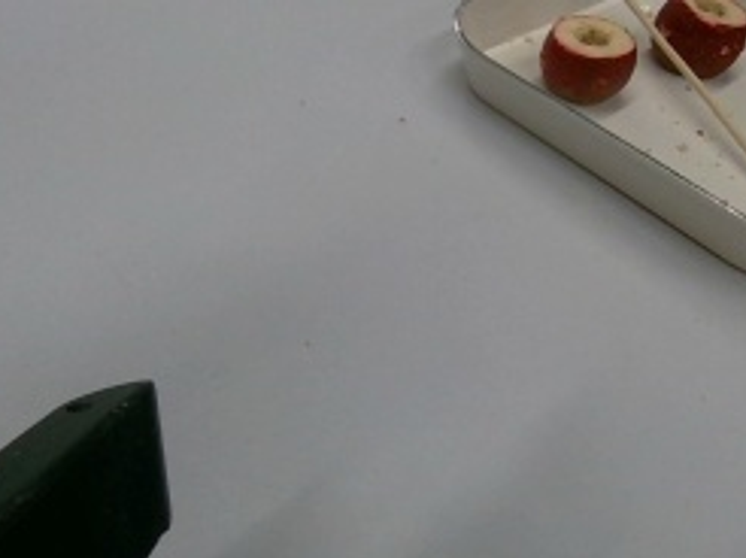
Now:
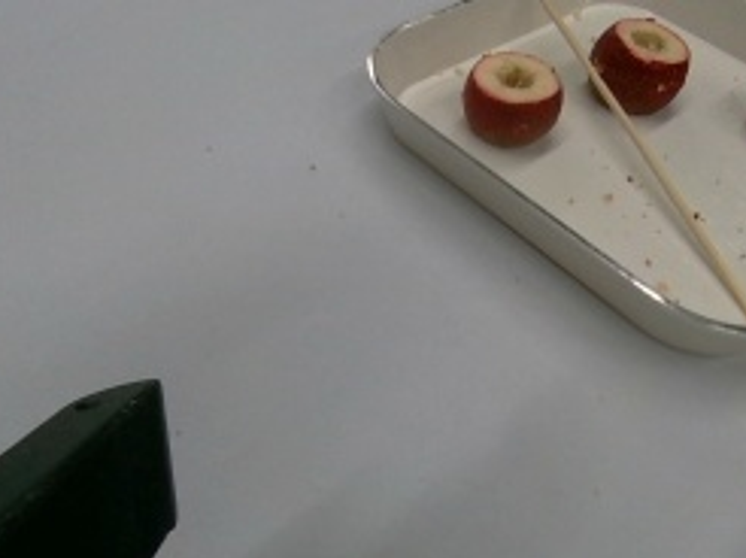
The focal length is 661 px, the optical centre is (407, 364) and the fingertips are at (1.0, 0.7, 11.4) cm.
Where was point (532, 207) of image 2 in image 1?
[619, 143]
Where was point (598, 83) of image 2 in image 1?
[665, 47]
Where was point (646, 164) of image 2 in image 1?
[715, 117]
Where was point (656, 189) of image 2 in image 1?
[726, 140]
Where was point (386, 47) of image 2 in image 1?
[467, 10]
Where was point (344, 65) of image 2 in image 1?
[424, 31]
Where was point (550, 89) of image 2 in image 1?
[626, 46]
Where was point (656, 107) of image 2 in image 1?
[718, 71]
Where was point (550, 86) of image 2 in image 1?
[626, 44]
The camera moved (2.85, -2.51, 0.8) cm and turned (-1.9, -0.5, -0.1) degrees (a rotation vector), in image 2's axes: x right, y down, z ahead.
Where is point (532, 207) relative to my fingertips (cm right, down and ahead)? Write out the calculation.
In image 1: (619, 143)
Lens distortion: small
Without the rotation = (619, 143) rotated by (1.9, 0.5, 0.1) degrees = (628, 118)
Shift in x = 628 - 532 = 96 px
Pixels from centre = 628 - 407 = 221 px
Depth = (focal length × move right - pixels from centre × move ahead) / shift = (661 × 2.85 - 221 × 0.8) / 96 = (1883.85 - 176.8) / 96 = 1707.05 / 96 = 17.8 cm
Right of the camera = (x - centre x) × depth / focal length = (532 - 407) × 17.8 / 661 = 3.4 cm
Down from the camera = (y - centre y) × depth / focal length = (207 - 364) × 17.8 / 661 = -4.2 cm
Offset = (right, down, depth) - fingertips = (3.4, -4.2, 17.8) - (1.0, 0.7, 11.4) = (2.4, -4.9, 6.4) cm
If I closed now, would that point be between the fingertips? no
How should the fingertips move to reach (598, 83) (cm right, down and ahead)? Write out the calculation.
In image 1: (665, 47)
Lens distortion: small
Without the rotation = (665, 47) rotated by (1.9, 0.5, 0.1) degrees = (677, 19)
Shift in x = 677 - 598 = 79 px
Pixels from centre = 677 - 407 = 270 px
Depth = (focal length × move right - pixels from centre × move ahead) / shift = (661 × 2.85 - 270 × 0.8) / 79 = (1883.85 - 216) / 79 = 1667.85 / 79 = 21.1 cm
Right of the camera = (x - centre x) × depth / focal length = (598 - 407) × 21.1 / 661 = 6.1 cm
Down from the camera = (y - centre y) × depth / focal length = (83 - 364) × 21.1 / 661 = -9.0 cm
Offset = (right, down, depth) - fingertips = (6.1, -9.0, 21.1) - (1.0, 0.7, 11.4) = (5.1, -9.7, 9.7) cm
If I closed now, would that point be between the fingertips? no
